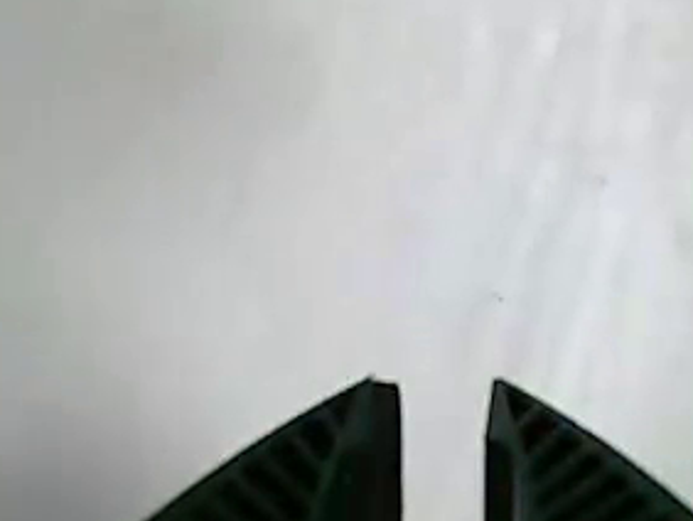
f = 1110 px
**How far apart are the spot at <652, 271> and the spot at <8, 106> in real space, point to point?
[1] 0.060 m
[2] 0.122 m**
[2]

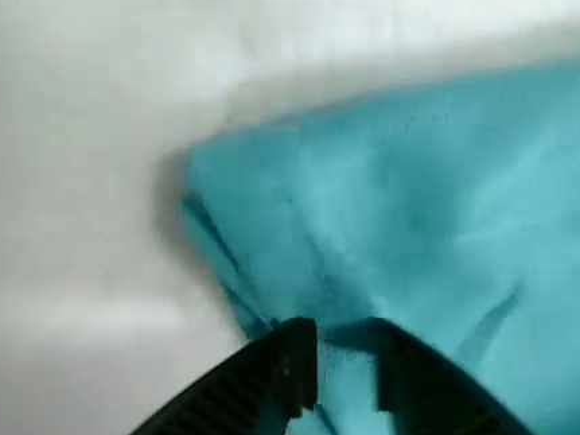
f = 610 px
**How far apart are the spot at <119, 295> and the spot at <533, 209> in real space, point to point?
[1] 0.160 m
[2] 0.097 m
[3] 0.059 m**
[2]

